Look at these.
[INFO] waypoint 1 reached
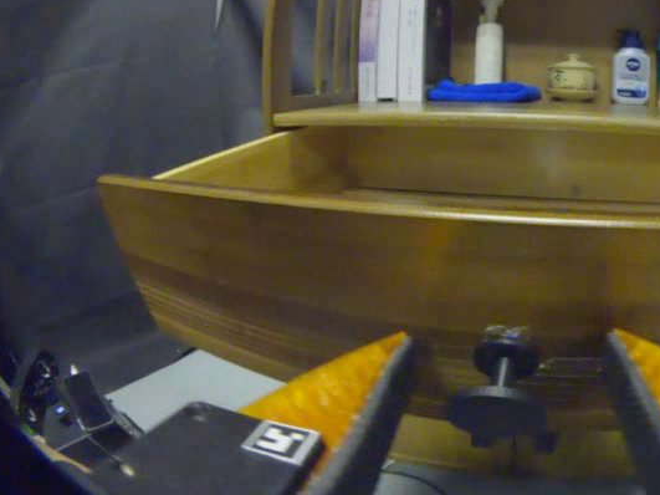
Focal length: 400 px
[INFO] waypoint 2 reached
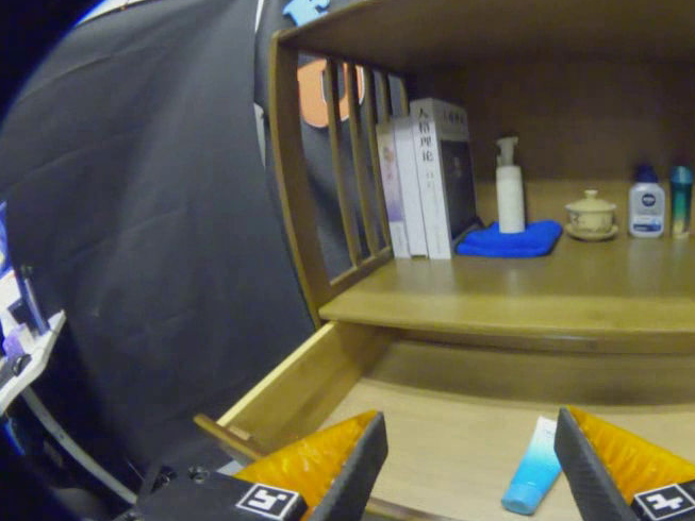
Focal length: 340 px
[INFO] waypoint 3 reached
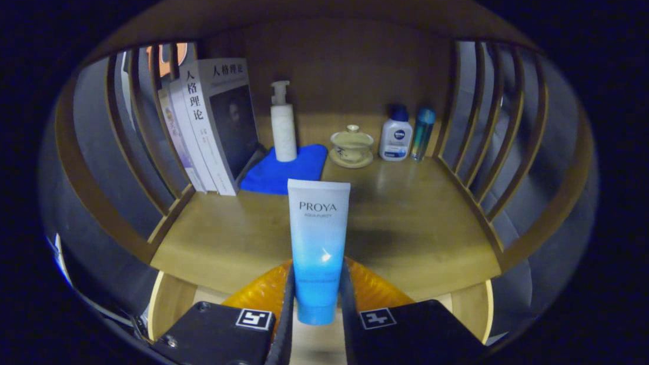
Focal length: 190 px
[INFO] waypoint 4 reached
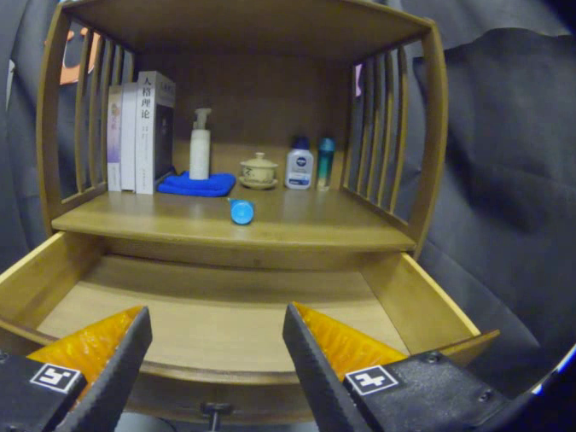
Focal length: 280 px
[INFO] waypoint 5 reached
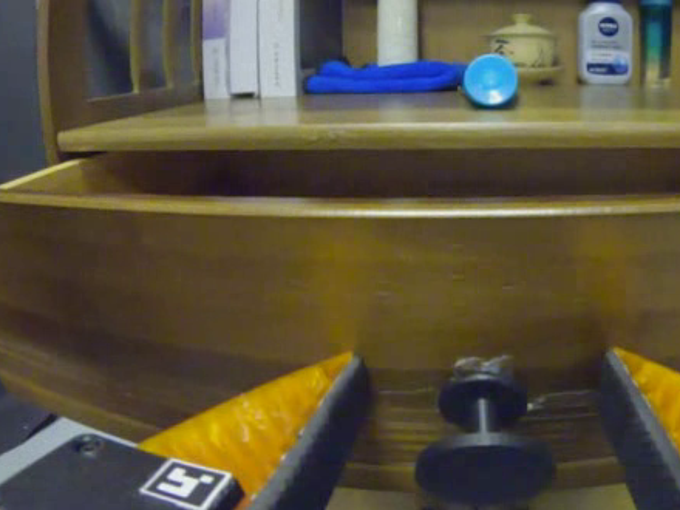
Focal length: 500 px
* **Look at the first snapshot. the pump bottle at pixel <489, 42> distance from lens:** 51 cm
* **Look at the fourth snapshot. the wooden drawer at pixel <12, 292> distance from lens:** 17 cm
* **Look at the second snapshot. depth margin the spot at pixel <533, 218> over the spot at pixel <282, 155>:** 17 cm
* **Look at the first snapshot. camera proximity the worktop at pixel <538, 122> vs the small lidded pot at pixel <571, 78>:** The worktop
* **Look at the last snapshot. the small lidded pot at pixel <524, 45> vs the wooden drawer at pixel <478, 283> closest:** The wooden drawer
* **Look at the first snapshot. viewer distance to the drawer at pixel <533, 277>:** 12 cm
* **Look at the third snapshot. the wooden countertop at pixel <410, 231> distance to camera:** 23 cm
